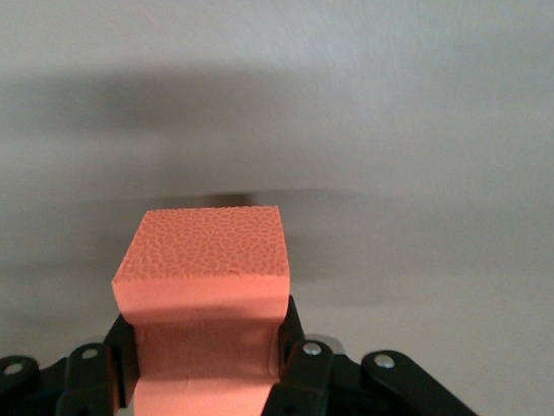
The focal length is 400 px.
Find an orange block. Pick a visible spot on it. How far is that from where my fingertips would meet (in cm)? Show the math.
Where the fingertips would meet: at (211, 316), depth ~ 16.4 cm
Orange block: at (202, 278), depth ~ 12.7 cm
Forward = object depth - fingertip depth = 12.7 - 16.4 = -3.7 cm
Right of the fingertips ~ -0.1 cm
Down from the fingertips ~ -2.6 cm
Total distance = sqrt(forward**2 + right**2 + down**2) = sqrt((-3.7)**2 + (-0.1)**2 + (-2.6)**2) = 4.5 cm
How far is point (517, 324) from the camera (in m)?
0.212
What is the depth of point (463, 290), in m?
0.209
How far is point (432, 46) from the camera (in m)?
0.182
